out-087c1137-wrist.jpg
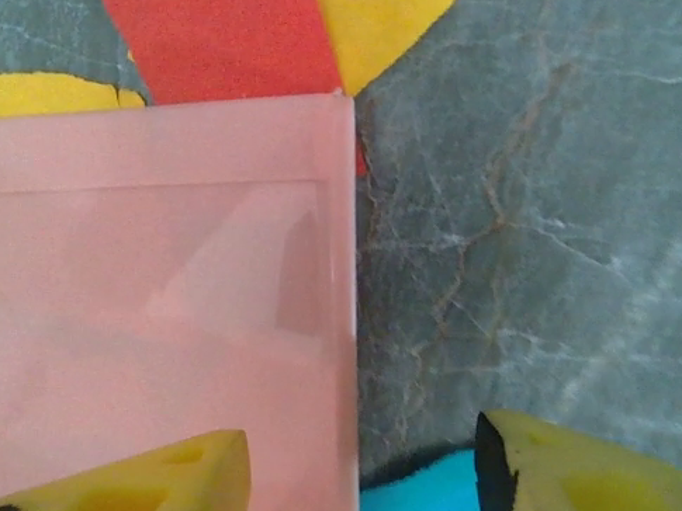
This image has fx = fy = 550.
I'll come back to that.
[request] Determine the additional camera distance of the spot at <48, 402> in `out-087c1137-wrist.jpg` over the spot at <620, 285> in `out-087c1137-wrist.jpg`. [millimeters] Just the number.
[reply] 34
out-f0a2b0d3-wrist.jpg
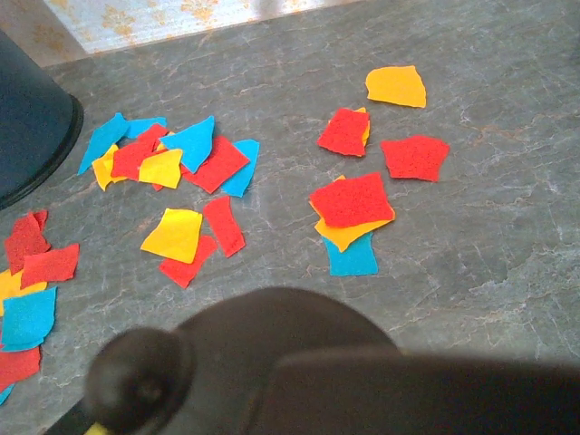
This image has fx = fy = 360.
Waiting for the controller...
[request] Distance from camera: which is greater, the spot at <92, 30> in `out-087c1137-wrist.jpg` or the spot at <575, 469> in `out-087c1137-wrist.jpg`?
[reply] spot at <92, 30> in `out-087c1137-wrist.jpg`
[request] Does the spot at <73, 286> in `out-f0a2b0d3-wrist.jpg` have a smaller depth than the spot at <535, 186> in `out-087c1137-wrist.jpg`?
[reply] No
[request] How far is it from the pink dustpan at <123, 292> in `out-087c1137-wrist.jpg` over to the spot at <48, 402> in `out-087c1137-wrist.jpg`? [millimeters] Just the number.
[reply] 39
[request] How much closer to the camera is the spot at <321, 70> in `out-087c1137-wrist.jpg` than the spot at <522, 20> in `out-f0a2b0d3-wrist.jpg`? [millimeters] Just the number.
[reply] 295
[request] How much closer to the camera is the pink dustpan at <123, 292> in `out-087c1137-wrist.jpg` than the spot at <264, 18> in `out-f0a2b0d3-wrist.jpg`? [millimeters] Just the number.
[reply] 404
